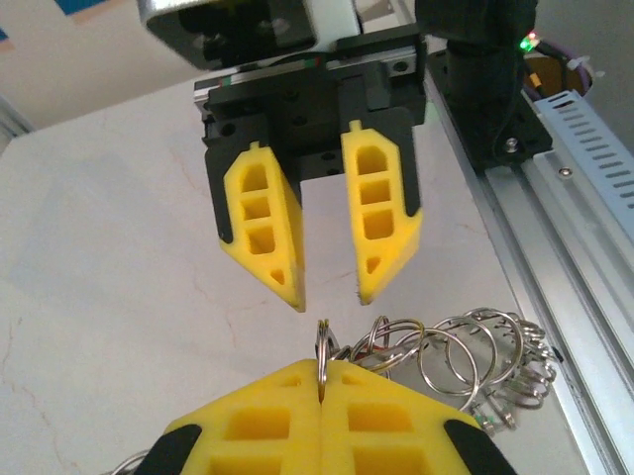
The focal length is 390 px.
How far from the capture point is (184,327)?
0.344 meters

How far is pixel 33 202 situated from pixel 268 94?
55.6cm

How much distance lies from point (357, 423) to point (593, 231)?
0.299 meters

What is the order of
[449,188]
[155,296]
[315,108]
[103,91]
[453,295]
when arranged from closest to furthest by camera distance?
[315,108]
[453,295]
[449,188]
[155,296]
[103,91]

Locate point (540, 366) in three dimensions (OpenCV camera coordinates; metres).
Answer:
(0.143, 0.083, 0.247)

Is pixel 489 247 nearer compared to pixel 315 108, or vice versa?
pixel 315 108

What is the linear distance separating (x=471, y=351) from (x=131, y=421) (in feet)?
0.867

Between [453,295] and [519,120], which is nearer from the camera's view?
[453,295]

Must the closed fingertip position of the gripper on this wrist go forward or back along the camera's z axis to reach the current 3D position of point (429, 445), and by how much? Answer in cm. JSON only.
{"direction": "back", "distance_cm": 3.6}

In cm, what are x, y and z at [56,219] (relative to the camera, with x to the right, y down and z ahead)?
(-34.0, -2.3, 50.4)

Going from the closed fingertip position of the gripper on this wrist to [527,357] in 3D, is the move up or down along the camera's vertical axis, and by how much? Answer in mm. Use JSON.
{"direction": "down", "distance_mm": 43}

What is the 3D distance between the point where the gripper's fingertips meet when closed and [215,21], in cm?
9.9

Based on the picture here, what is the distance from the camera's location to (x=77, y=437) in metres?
0.310

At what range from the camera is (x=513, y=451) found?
0.225m

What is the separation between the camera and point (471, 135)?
1.207 ft

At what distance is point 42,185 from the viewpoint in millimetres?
568

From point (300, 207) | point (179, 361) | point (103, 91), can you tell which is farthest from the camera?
point (103, 91)

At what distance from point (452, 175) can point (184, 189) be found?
0.986 ft

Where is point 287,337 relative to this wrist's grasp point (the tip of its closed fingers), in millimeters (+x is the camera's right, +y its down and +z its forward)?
(-25, 45, 216)

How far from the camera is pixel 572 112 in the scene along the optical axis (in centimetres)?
36.2

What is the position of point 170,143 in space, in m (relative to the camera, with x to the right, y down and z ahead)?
(-0.201, -0.128, 0.532)

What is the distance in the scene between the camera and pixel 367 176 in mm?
138

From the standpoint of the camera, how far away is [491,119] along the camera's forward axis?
0.370 metres

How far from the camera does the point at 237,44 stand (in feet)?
0.393

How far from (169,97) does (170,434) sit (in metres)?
0.645

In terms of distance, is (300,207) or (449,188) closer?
(300,207)

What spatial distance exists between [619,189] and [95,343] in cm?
46.9
